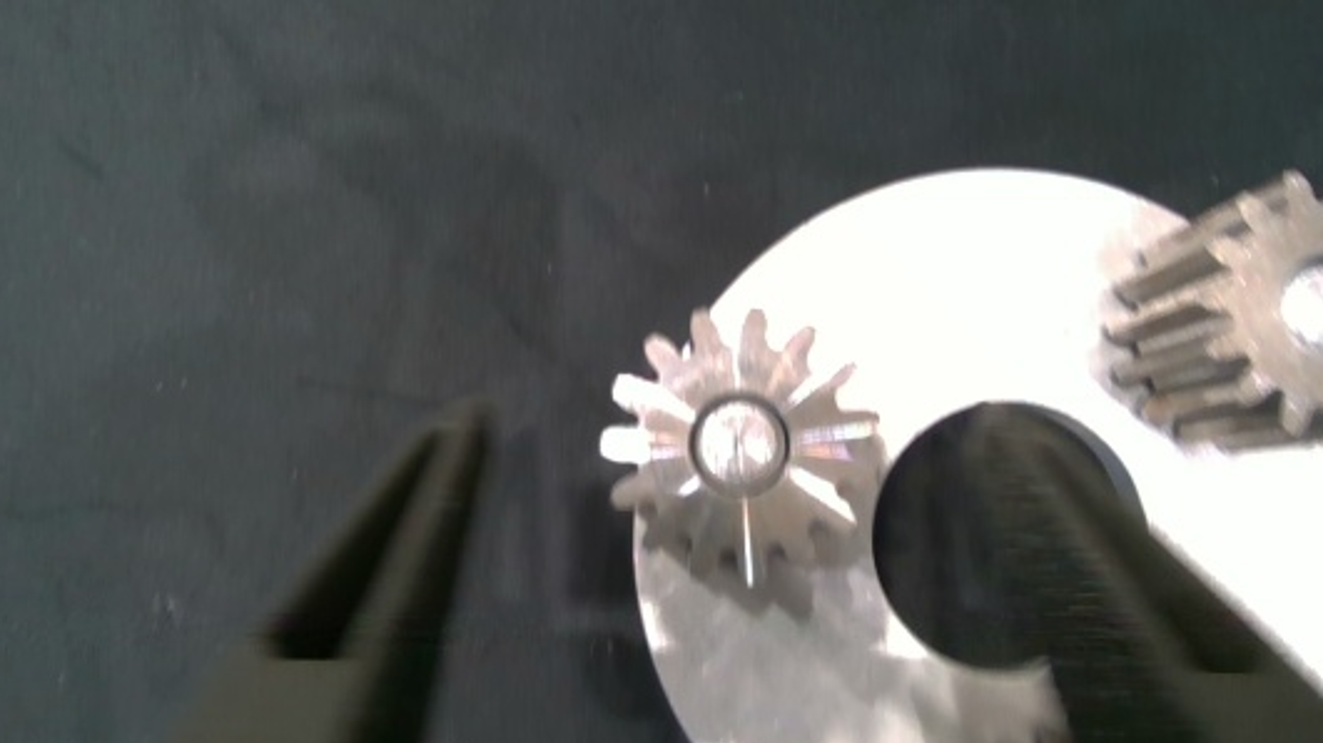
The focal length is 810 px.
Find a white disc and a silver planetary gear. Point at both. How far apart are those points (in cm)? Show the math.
White disc: pixel (945, 278), depth ≈ 14.8 cm
Silver planetary gear: pixel (1281, 327), depth ≈ 11.8 cm
Difference across the image ≈ 4.2 cm
Depth difference = 14.8 − 11.8 = 3.0 cm
Total distance = √(difference across the image² + depth difference²) = √(4.2² + 3.0²) = 5.2 cm
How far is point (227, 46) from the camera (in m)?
0.16
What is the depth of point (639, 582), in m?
0.15
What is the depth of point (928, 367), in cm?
14.8
